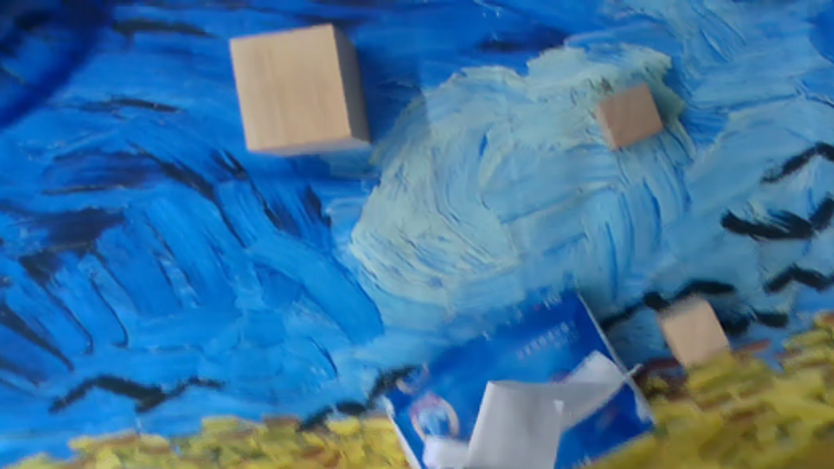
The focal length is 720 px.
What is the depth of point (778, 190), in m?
0.45
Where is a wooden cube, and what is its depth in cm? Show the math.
Location: (629, 113)
Edges: (602, 127), (654, 107)
Size in the image = √((654 - 602)² + (127 - 107)²) = 56 px
Actual size ≈ 3.2 cm
Distance = focal length × actual size / size in the image = 720 × 3.2 / 56 = 41.1 cm
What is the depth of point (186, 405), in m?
0.48
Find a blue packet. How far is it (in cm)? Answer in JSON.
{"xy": [533, 352], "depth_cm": 42.5}
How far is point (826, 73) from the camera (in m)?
0.45
